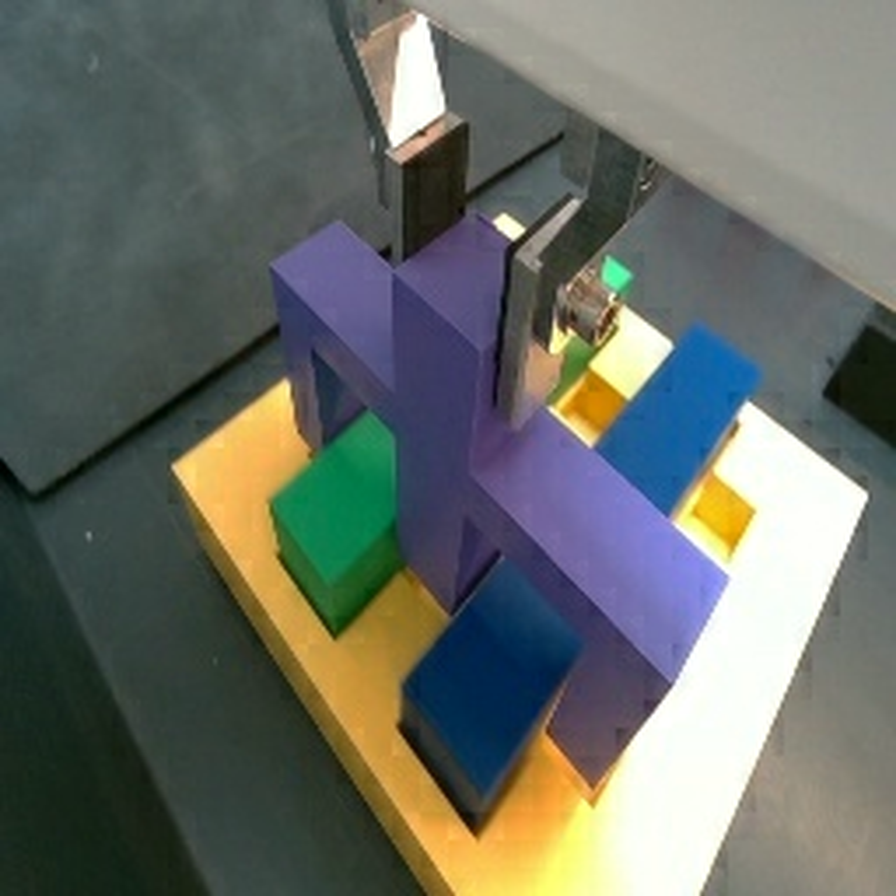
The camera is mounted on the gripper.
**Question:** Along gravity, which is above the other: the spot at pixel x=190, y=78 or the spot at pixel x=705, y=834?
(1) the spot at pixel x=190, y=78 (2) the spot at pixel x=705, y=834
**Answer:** 1

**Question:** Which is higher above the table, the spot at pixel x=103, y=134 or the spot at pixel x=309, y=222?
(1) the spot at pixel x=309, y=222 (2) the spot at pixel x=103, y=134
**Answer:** 2

